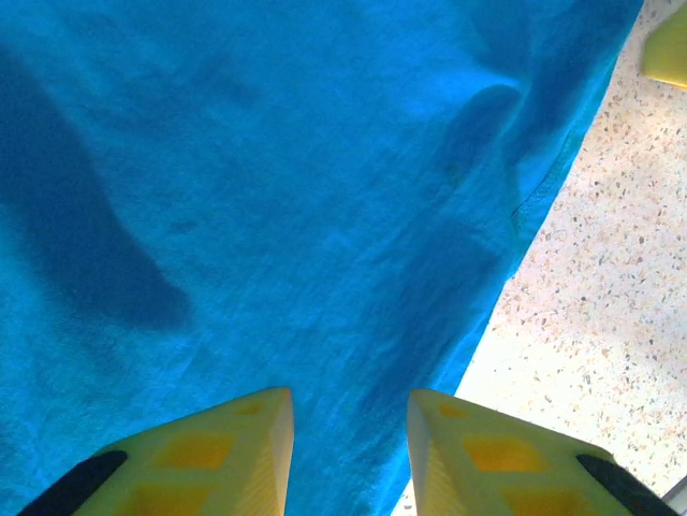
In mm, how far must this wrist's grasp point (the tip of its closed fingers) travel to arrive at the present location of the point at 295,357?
66

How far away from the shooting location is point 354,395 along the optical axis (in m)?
0.166

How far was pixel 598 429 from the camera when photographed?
21.8 cm

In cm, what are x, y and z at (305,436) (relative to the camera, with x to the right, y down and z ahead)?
(-1.5, 6.9, 16.1)

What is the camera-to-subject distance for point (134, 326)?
137 mm

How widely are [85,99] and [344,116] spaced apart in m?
0.083

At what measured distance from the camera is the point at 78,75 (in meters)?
0.125

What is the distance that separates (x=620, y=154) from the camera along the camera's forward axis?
0.202 meters

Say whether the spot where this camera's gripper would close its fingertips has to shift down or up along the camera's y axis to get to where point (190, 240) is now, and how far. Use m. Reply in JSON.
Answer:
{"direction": "up", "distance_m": 0.040}

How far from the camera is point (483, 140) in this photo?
0.567 feet

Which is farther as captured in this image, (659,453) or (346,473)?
(659,453)

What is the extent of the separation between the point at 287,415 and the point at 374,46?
13.1 centimetres

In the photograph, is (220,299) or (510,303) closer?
(220,299)

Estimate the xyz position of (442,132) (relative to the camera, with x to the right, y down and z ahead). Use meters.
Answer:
(0.040, -0.050, 0.167)

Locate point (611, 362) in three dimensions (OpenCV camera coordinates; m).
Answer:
(0.140, 0.055, 0.216)

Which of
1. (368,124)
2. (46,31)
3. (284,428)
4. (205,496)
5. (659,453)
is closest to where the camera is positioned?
(205,496)

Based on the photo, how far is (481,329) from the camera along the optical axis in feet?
0.600

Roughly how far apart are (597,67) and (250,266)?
0.178 meters

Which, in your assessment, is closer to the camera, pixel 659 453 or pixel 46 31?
pixel 46 31

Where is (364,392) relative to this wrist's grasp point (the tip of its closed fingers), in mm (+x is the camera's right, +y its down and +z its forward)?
(7, 20, 74)

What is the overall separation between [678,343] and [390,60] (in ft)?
0.729

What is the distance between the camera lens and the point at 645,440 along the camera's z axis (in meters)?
0.231

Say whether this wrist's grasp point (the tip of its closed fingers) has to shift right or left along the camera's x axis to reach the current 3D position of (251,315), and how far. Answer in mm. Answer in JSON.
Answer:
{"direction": "left", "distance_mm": 34}

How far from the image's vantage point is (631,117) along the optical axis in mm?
201

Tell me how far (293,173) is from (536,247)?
0.385ft

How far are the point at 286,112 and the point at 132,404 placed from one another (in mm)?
113

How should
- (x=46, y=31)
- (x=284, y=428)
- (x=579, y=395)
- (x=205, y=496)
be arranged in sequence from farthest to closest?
(x=579, y=395) > (x=46, y=31) > (x=284, y=428) > (x=205, y=496)
